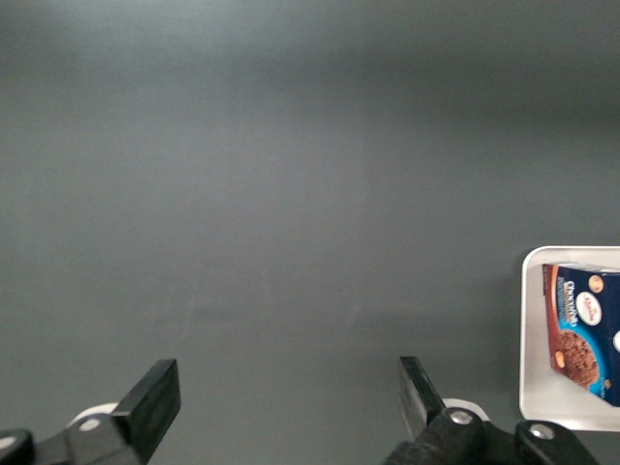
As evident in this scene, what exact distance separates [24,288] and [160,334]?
22.5 cm

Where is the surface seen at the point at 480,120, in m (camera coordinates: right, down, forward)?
(0.239, -0.168, 0.535)

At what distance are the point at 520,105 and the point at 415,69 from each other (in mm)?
159

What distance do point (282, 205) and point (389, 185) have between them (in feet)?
0.522

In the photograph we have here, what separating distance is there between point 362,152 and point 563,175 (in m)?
0.288

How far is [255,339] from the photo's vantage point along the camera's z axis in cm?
56.2

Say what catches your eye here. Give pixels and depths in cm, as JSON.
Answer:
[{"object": "box", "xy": [584, 331], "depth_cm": 46.1}]

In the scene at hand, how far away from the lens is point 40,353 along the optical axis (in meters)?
0.579

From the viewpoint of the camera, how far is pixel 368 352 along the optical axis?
0.554 metres

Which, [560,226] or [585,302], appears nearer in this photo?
[585,302]

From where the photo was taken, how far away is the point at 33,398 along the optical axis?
0.583m

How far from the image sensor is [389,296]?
1.805 ft

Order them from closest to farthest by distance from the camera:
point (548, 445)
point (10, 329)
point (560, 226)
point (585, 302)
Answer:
point (548, 445) → point (585, 302) → point (560, 226) → point (10, 329)

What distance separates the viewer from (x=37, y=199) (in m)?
0.570

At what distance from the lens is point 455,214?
1.778 ft

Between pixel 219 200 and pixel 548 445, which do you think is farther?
pixel 219 200

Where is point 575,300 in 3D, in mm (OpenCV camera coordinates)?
(333, 80, 472)

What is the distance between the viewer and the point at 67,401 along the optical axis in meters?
0.580
